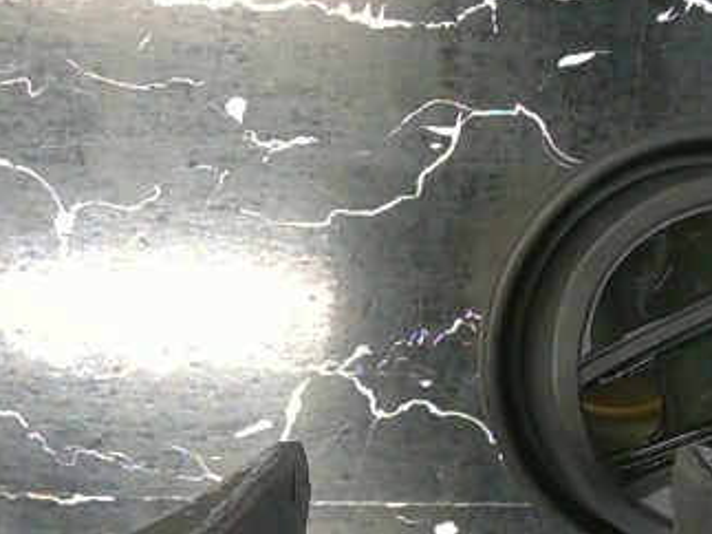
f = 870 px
(1) I need to know if pixel (x=95, y=369) is closer than 100 mm to the camera.
Solution: No
(2) What distance separates pixel (x=567, y=426) from the camera, in millimetres?
Solution: 144 mm
(3) Depth reading at pixel (x=486, y=475), in millimetres?
Solution: 253 mm
(4) Need depth of pixel (x=93, y=144) from the camera. Answer in millimetres.
Solution: 257 mm
(5) Let me know the depth of pixel (x=583, y=466). Answer in millimetres.
Solution: 145 mm
(6) Tell me how far it is between pixel (x=93, y=144) and pixel (x=567, y=426). Answer in millimetres.
Solution: 167 mm
